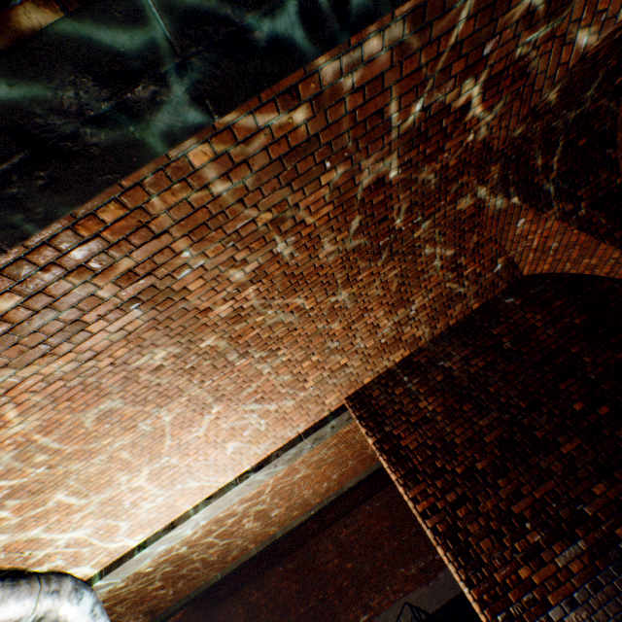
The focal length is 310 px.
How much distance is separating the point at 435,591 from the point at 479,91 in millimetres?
14346

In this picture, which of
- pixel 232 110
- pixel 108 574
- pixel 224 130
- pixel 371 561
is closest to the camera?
pixel 232 110

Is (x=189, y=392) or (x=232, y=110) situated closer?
(x=232, y=110)

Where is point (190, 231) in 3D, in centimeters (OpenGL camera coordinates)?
(-87, 57, -224)

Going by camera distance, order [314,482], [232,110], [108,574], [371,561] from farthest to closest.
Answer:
[371,561]
[314,482]
[108,574]
[232,110]

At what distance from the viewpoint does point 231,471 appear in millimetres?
4973

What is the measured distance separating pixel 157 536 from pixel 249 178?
569cm

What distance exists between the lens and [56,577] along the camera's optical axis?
4.46m

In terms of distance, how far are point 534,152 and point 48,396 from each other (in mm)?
5790

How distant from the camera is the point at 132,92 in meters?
1.41

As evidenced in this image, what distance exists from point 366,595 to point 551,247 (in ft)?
43.0

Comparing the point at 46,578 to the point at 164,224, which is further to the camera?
the point at 46,578

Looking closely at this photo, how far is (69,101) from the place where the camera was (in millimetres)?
1339

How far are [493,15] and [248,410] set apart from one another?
184 inches

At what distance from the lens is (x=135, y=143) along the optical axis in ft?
5.04

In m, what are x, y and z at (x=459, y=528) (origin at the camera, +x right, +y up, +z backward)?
(1.80, -2.63, -3.77)

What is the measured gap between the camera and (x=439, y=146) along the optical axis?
297 cm

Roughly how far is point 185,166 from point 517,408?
4.83 m

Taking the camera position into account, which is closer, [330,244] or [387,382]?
[330,244]

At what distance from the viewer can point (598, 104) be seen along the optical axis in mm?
3762

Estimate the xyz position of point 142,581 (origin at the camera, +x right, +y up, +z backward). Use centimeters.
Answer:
(-398, -639, -734)

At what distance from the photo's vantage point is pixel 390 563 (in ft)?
37.8

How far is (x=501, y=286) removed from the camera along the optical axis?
5188mm
